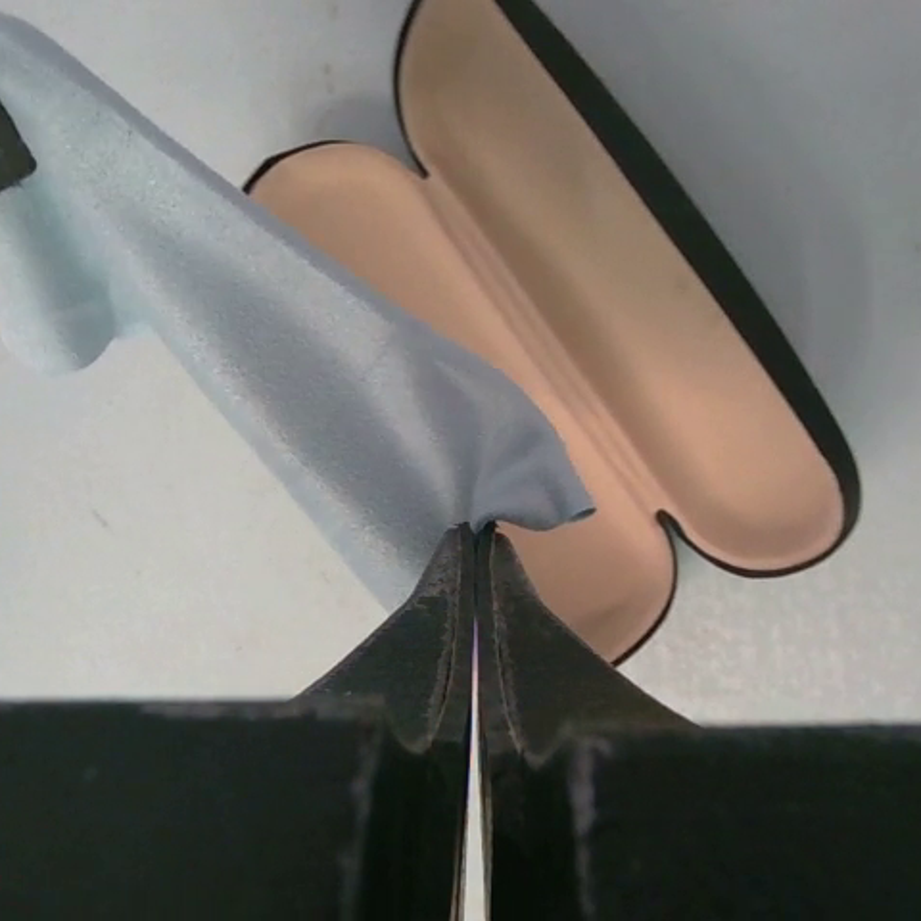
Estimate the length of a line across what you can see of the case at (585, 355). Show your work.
Actual size ≈ 15.2 cm
Edge pixels: (397, 96), (743, 573)
Apparent size = sqrt((743 - 397)^2 + (573 - 96)^2) = 589 px
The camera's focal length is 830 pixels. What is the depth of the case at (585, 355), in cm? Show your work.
Depth = focal length * actual size / apparent size = 830 * 15.2 / 589 = 21.4 cm
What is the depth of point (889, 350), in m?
0.20
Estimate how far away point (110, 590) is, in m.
0.32
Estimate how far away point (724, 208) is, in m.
0.21
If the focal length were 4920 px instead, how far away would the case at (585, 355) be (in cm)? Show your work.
Depth = focal length * actual size / apparent size = 4920 * 15.2 / 589 = 127.0 cm
